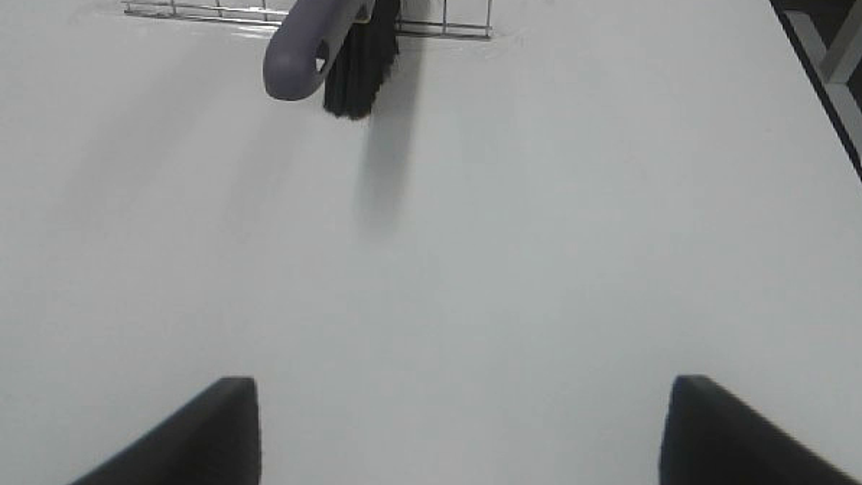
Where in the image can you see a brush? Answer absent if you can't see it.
340,15
